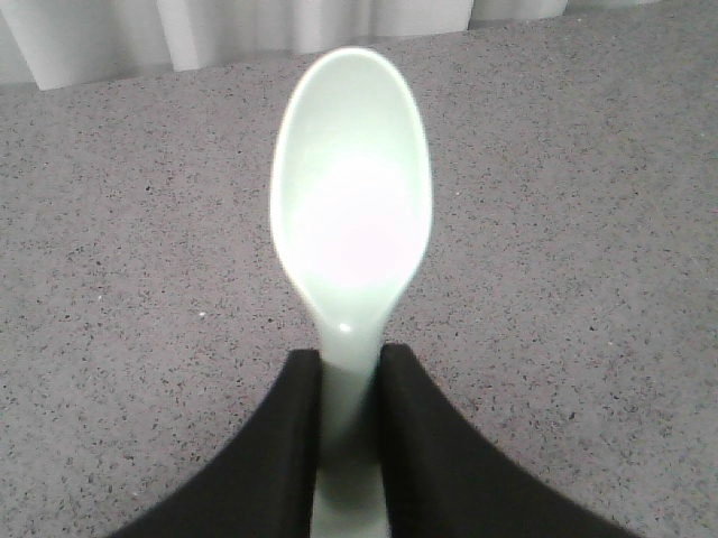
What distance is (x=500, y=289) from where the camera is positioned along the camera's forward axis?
42.3 cm

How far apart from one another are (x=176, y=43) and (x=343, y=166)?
46.9 centimetres

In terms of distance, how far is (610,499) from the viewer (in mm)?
346

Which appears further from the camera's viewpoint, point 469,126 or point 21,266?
point 469,126

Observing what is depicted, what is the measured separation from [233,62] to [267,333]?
304 millimetres

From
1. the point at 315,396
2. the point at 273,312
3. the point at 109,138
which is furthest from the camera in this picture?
the point at 109,138

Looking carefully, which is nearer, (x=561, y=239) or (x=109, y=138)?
(x=561, y=239)

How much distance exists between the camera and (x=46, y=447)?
0.35 m

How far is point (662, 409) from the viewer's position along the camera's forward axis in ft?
1.24

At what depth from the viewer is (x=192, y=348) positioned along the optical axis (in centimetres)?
38.9

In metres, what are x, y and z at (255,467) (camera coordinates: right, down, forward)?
(-0.012, 0.029, 0.074)

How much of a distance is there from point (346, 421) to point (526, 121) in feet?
1.53

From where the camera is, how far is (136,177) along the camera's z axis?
1.533ft

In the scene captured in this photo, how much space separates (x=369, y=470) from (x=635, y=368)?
13.38 inches

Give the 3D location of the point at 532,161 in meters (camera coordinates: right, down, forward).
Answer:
(0.165, -0.075, 0.495)

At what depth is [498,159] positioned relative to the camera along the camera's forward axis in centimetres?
49.5

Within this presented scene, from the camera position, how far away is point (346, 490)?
0.12 metres

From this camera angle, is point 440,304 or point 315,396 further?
point 440,304

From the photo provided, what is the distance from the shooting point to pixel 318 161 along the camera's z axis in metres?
0.12

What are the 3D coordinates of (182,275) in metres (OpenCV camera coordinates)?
(-0.122, 0.021, 0.419)

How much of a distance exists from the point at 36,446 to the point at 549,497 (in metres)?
0.37

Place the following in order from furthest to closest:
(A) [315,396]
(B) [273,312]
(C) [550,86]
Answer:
(C) [550,86]
(B) [273,312]
(A) [315,396]

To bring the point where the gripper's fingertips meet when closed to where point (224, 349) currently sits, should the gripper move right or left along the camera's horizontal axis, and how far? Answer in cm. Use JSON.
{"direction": "left", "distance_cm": 8.4}

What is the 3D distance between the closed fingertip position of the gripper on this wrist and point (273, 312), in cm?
29.1

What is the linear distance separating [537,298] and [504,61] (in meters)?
0.27

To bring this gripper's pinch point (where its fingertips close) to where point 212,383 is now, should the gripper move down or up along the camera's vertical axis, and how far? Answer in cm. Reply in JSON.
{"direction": "down", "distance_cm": 6.2}

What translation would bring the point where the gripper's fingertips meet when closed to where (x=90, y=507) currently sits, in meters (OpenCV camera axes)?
(-0.151, 0.124, 0.213)
